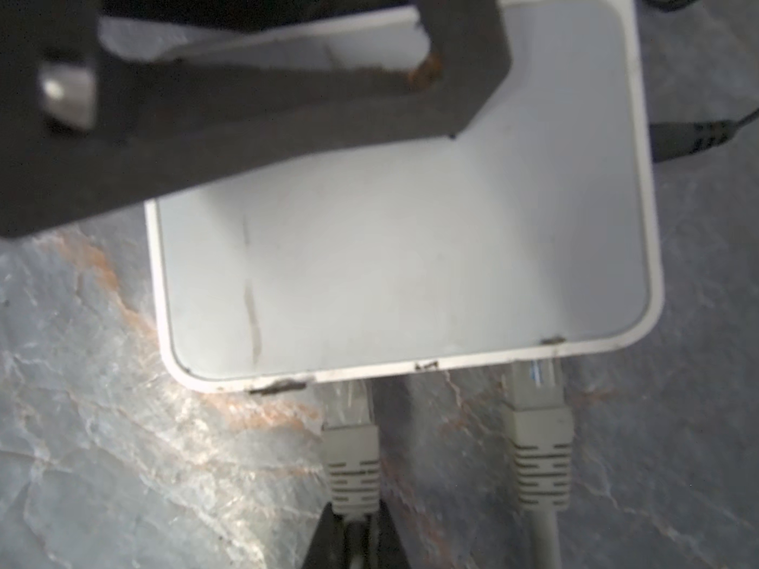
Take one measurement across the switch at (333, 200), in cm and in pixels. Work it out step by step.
Actual size ≈ 10.5 cm
Edges: (146, 220), (652, 166)
Size in the image = √((652 − 146)² + (220 − 166)²) = 509 px
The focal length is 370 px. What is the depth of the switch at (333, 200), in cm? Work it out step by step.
Distance from the camera = focal length × actual size / size in the image = 370 × 10.5 / 509 = 7.6 cm
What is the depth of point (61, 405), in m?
0.10
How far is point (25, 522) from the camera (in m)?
0.10
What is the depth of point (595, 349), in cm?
7.5
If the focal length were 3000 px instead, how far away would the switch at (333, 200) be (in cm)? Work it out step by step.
Distance from the camera = focal length × actual size / size in the image = 3000 × 10.5 / 509 = 61.9 cm
